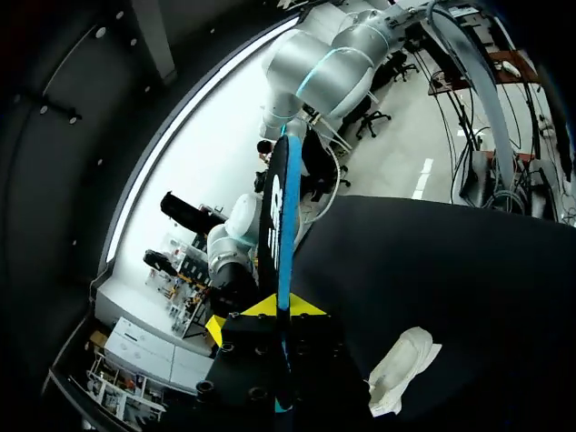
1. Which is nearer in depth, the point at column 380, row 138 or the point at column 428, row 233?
I'd say the point at column 428, row 233.
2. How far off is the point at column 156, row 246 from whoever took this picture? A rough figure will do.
The point at column 156, row 246 sits about 9 feet away.
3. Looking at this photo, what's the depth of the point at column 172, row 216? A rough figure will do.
The point at column 172, row 216 sits about 6 feet away.
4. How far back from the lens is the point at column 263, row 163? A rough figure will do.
10 feet.
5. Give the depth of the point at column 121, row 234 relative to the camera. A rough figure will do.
Maybe 8 feet.
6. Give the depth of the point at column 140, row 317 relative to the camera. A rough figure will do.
Close to 7 feet.
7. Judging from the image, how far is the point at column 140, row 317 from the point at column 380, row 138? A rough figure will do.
~16 feet
